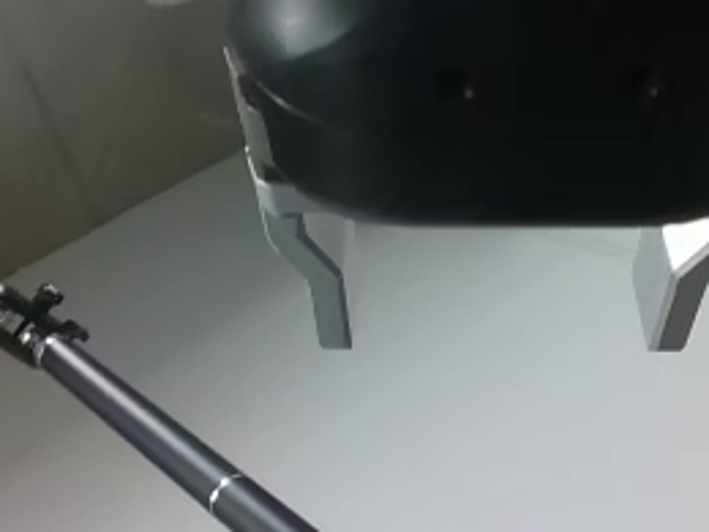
Prompt: Is the post seen at (124, 421) in excess of 0.77m from the lens? Answer in JSON.
Response: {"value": false}

Prompt: Please tell me whether point (74, 195) or point (312, 386) is farther from the camera. Answer in JSON.
Response: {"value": "point (74, 195)"}

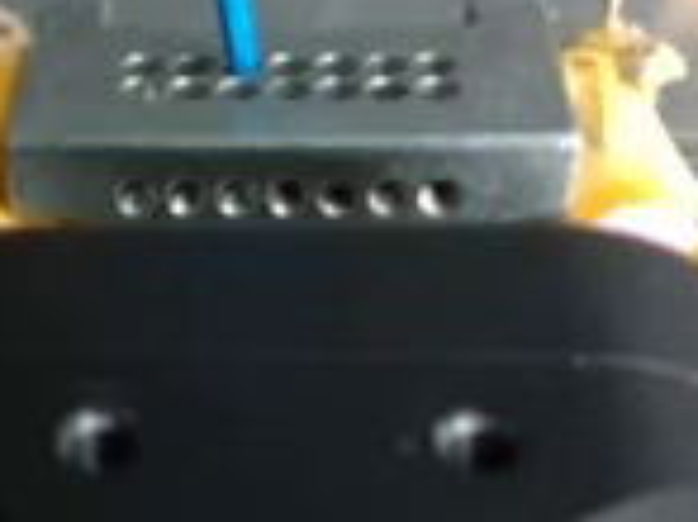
Prompt: Is the small grey rectangular connector seen at (277, 121) in excess of 0.09m from the lens? Answer in JSON.
Response: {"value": true}

Prompt: Please tell me whether point (424, 234) or point (405, 30) is farther from the camera. Answer in JSON.
Response: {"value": "point (405, 30)"}

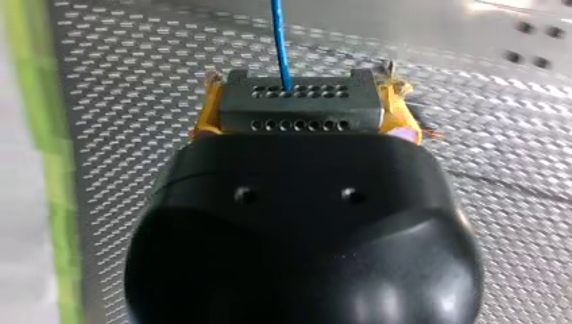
Prompt: Is point (41, 54) in excess of 0.6m from the lens? Answer in JSON.
Response: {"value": false}

Prompt: Please tell me whether point (422, 126) or point (112, 294) is farther from the camera. Answer in JSON.
Response: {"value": "point (112, 294)"}

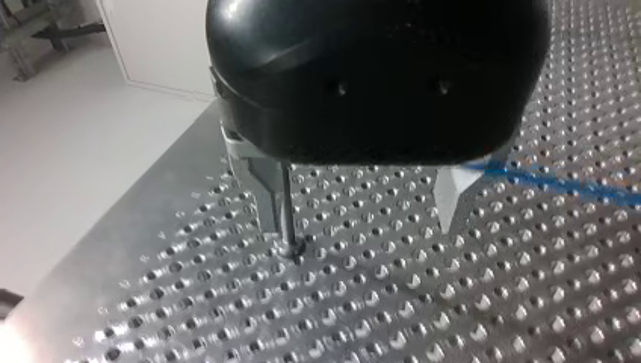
Prompt: Is point (117, 173) in excess of 2m from the lens? Answer in JSON.
Response: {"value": false}

Prompt: Please tell me whether the post seen at (287, 204) or point (349, 198) is farther from the camera. Answer in JSON.
Response: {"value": "point (349, 198)"}

